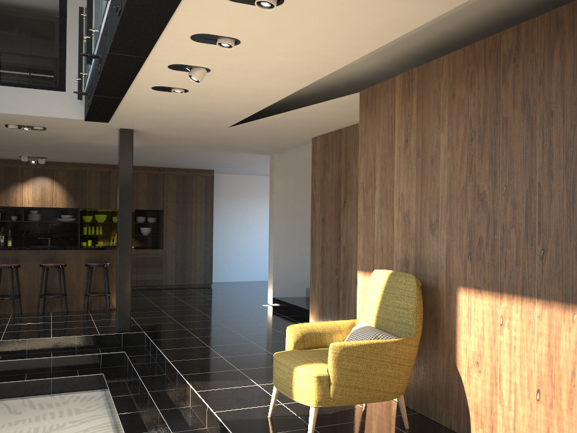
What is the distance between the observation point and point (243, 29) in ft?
11.9

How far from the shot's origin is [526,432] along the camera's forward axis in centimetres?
335

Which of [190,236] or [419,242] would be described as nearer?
[419,242]

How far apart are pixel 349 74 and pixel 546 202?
305cm

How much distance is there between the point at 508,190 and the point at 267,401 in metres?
2.50

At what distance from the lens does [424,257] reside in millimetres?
4279

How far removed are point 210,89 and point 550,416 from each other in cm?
381

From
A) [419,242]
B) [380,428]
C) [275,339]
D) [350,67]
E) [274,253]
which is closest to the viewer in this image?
[380,428]

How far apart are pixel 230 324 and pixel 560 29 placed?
6012mm

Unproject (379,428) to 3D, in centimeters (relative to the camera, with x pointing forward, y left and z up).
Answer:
(398, -65, -151)

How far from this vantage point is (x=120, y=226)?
7.40 m

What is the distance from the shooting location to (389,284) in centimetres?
423

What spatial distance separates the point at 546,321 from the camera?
3.23 metres

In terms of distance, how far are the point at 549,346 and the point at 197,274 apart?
10.2 metres

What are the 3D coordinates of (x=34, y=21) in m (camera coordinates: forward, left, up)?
(27.21, 12.36, 9.50)

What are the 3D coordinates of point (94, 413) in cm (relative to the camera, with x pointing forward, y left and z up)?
(578, 202, -205)

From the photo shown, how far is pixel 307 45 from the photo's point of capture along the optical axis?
154 inches

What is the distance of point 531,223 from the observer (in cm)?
334

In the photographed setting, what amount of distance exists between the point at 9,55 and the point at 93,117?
24.5 m

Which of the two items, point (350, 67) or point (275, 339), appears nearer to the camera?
point (350, 67)

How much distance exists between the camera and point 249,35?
12.2 feet

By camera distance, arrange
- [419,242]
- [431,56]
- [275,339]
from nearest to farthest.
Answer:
[419,242] < [431,56] < [275,339]

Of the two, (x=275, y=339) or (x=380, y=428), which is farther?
(x=275, y=339)
